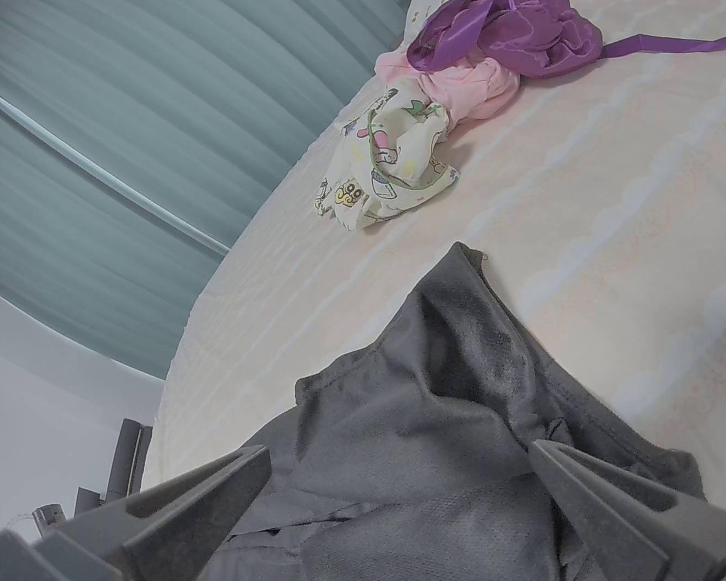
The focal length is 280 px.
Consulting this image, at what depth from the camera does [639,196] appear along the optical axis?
0.115 meters

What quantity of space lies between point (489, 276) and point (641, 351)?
10.0cm

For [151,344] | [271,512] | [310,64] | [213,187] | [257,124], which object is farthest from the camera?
[151,344]

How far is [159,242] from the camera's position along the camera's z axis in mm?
1545

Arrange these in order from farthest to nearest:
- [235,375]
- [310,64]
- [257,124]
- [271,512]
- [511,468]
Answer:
[257,124] > [310,64] > [235,375] > [271,512] > [511,468]

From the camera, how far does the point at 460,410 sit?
12.6cm

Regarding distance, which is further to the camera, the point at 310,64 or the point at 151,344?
the point at 151,344

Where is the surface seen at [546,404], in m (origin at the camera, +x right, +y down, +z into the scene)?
(0.085, 0.053, 0.110)

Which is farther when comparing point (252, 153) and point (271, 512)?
point (252, 153)

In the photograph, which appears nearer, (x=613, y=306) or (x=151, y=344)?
(x=613, y=306)

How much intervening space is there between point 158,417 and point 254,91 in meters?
1.512

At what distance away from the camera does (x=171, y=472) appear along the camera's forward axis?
52.1cm

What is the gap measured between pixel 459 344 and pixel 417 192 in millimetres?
146

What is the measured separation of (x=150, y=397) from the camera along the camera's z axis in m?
2.073

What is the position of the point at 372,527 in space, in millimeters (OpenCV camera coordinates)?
(3, 133, 130)

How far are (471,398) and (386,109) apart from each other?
259 millimetres

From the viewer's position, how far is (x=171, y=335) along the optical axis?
199.1 cm

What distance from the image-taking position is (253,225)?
1.105 meters

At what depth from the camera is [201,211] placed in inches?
59.35

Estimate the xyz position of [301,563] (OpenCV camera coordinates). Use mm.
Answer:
(-50, 193, 150)

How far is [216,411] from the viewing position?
17.15 inches

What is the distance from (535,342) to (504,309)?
2.8cm

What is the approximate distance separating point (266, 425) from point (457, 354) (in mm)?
215
